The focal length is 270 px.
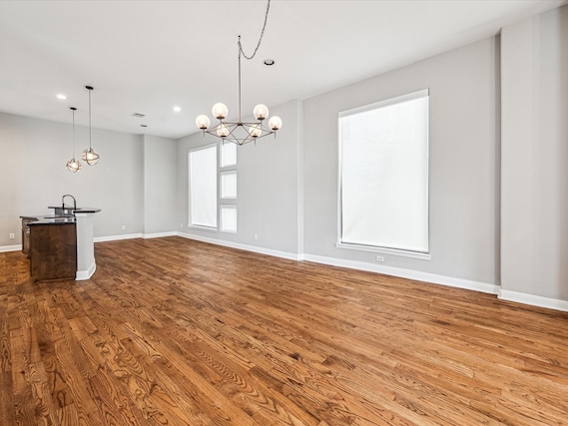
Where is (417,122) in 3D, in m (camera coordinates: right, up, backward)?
(1.97, 1.34, -4.11)

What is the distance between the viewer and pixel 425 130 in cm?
404

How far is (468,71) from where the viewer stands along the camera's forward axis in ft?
12.1

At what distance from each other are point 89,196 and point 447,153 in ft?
28.0

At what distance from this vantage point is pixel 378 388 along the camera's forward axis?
178 centimetres

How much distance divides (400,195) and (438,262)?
1.12 metres

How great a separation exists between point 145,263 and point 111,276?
85 centimetres

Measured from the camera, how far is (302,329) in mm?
2596

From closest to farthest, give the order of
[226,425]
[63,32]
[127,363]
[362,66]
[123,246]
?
[226,425], [127,363], [63,32], [362,66], [123,246]

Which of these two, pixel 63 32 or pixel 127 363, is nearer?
pixel 127 363

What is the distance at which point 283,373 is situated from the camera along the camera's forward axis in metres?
1.92

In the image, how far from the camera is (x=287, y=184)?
5.69 meters

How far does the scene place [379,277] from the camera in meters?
4.29

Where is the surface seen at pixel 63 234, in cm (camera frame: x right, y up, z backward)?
(-344, -34, -420)

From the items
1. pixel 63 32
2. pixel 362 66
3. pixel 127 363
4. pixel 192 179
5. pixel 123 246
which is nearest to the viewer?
pixel 127 363

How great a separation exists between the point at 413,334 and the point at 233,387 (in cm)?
167

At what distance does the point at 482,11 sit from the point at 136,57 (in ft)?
14.2

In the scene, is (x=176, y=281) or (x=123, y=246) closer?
(x=176, y=281)

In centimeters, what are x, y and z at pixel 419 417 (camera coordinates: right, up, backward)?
(75, -114, -154)

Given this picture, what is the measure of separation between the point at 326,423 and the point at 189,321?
5.70 feet

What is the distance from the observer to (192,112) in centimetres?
630

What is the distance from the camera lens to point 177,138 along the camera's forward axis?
900 centimetres

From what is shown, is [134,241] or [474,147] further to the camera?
[134,241]
